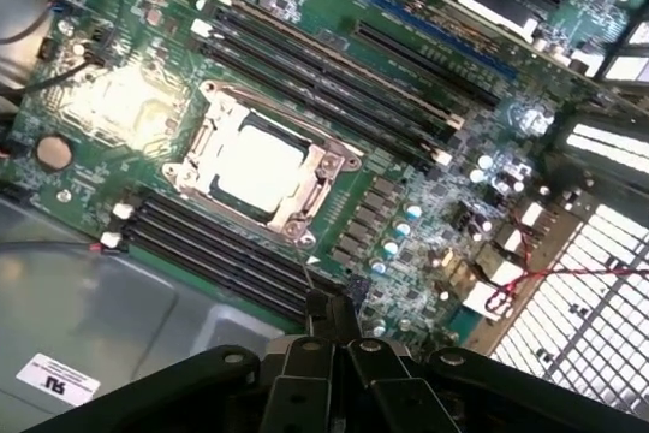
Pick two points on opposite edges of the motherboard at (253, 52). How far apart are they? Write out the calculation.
True span ≈ 28.9 cm
Edge pixels: (53, 10), (563, 119)
Apparent span = √((563 - 53)² + (119 - 10)²) = 522 px
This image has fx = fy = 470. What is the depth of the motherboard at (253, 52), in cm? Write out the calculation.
Depth = focal length × true span / apparent span = 470 × 28.9 / 522 = 26.0 cm
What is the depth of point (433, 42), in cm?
26.2
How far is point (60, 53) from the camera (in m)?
0.271
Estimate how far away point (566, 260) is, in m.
0.245
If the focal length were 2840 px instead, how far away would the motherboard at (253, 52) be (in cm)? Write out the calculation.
Depth = focal length × true span / apparent span = 2840 × 28.9 / 522 = 157.2 cm
